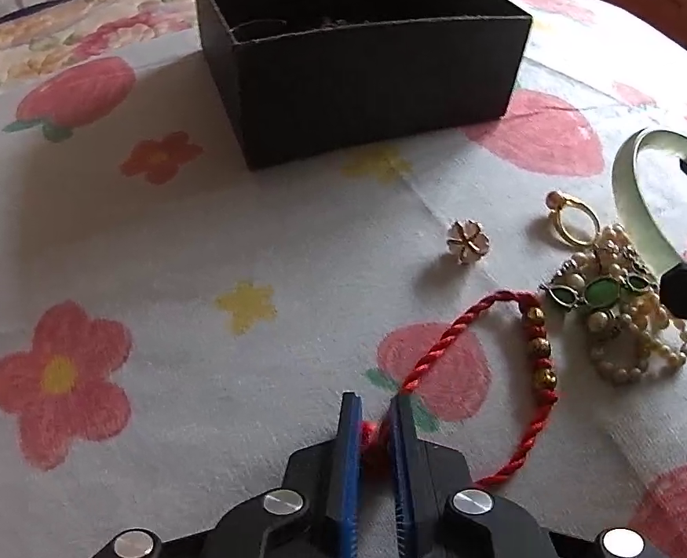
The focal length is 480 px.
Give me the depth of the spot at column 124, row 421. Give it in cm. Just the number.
12.5

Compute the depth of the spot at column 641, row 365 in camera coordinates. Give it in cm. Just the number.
13.5

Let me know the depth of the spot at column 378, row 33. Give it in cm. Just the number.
15.6

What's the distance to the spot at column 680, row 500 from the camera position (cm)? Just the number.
11.1

